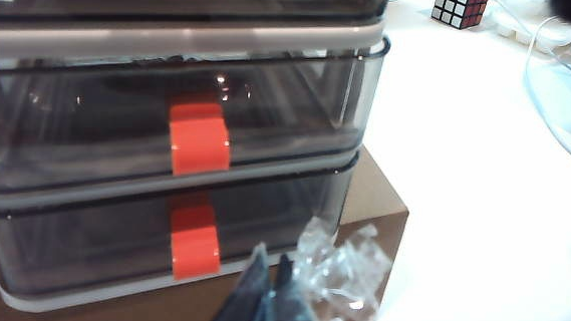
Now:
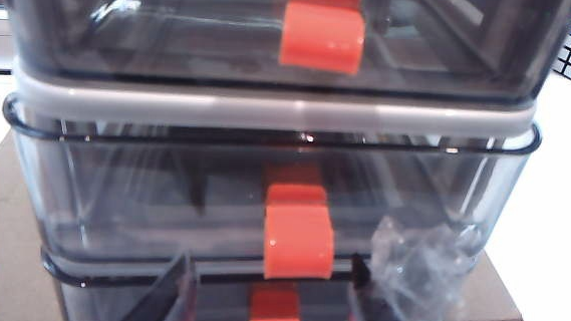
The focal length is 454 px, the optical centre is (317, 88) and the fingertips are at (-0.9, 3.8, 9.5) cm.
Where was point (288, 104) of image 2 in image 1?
[177, 32]
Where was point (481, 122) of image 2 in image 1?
[343, 36]
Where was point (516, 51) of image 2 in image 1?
out of view
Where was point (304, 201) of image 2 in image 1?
[202, 116]
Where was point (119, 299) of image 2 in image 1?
[48, 226]
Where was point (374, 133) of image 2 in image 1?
[256, 54]
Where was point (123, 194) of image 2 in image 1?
[39, 140]
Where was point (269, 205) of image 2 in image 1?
[172, 122]
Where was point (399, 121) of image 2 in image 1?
[275, 40]
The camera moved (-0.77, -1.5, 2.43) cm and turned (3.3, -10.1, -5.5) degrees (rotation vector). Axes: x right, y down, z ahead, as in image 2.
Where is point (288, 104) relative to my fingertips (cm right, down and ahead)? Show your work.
In image 1: (177, 32)
Lens distortion: small
Corrected for the turn = (177, 32) rotated by (-3.3, 10.1, 5.5) degrees = (266, 51)
Parallax in y = 51 - 104 = -53 px
Pixels from centre = 51 - 88 = -37 px
Depth = (focal length * move down - pixels from centre * move ahead) / parallax = (454 * (-1.5) - (-37) * 2.43) / (-53) = (-681 - (-89.91)) / (-53) = -591.09 / (-53) = 11.2 cm
Right of the camera = (x - centre x) * depth / focal length = (288 - 317) * 11.2 / 454 = -0.7 cm
Down from the camera = (y - centre y) * depth / focal length = (104 - 88) * 11.2 / 454 = 0.4 cm
Offset = (right, down, depth) - fingertips = (-0.7, 0.4, 11.2) - (-0.9, 3.8, 9.5) = (0.2, -3.4, 1.7) cm
Would the fingertips close on that exact spot? no
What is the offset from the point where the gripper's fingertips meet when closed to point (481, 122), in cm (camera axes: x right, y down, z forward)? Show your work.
In image 1: (343, 36)
Lens distortion: small
Corrected for the turn = (343, 36) rotated by (-3.3, 10.1, 5.5) degrees = (428, 68)
Parallax in y = 68 - 122 = -54 px
Pixels from centre = 68 - 88 = -20 px
Depth = (focal length * move down - pixels from centre * move ahead) / parallax = (454 * (-1.5) - (-20) * 2.43) / (-54) = (-681 - (-48.6)) / (-54) = -632.4 / (-54) = 11.7 cm
Right of the camera = (x - centre x) * depth / focal length = (481 - 317) * 11.7 / 454 = 4.2 cm
Down from the camera = (y - centre y) * depth / focal length = (122 - 88) * 11.7 / 454 = 0.9 cm
Offset = (right, down, depth) - fingertips = (4.2, 0.9, 11.7) - (-0.9, 3.8, 9.5) = (5.1, -2.9, 2.2) cm
Would the fingertips close on that exact spot? no
